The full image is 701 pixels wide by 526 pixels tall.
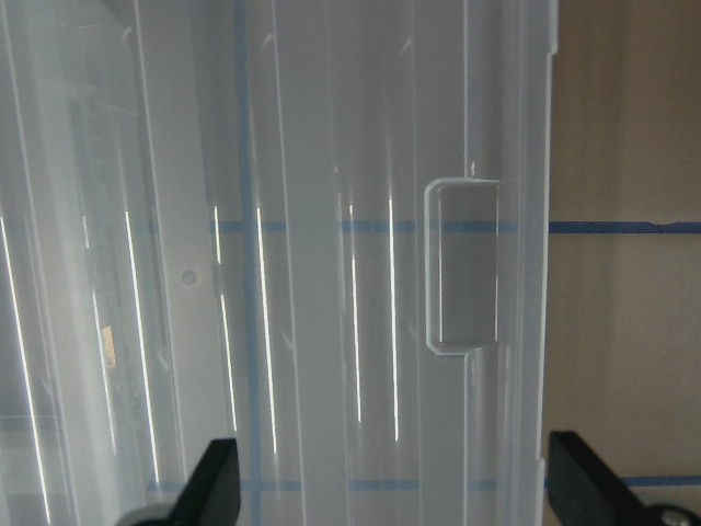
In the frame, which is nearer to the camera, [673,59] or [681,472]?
[673,59]

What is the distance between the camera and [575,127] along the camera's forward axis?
41.5cm

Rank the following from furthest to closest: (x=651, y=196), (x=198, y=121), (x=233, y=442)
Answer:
(x=651, y=196) → (x=198, y=121) → (x=233, y=442)

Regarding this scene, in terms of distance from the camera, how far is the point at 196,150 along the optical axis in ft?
1.28

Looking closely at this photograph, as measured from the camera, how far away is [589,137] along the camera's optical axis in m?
0.42

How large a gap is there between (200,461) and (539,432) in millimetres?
192

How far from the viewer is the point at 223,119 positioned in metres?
0.39

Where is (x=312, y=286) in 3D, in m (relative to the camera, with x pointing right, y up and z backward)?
(-0.033, -0.019, -0.415)

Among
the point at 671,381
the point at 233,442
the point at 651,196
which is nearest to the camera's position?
the point at 233,442

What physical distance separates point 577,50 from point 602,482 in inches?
15.04

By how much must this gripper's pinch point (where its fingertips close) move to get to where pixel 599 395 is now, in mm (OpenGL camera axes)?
(211, -62, -300)

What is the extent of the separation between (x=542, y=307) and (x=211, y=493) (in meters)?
0.19

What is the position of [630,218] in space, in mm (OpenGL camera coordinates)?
(235, 38, -430)

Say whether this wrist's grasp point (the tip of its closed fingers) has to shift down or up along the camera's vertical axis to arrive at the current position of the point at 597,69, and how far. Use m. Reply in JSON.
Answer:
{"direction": "up", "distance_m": 0.213}

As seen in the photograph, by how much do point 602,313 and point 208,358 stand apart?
33.8cm

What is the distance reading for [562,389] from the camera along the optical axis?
1.505 ft

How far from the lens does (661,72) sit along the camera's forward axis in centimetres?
40.8

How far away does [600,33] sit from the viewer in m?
0.40

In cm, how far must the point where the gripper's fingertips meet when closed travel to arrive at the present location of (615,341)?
36.5

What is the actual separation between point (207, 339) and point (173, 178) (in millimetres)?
128

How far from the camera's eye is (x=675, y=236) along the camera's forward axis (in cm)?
43.4

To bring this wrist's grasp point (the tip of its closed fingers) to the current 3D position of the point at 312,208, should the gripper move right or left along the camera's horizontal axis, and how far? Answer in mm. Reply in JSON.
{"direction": "left", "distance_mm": 44}

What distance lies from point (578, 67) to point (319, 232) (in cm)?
24.6

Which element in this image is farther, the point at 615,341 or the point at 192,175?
the point at 615,341

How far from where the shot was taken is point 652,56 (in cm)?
40.6

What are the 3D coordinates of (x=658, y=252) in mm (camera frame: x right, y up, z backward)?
(262, 9, -436)
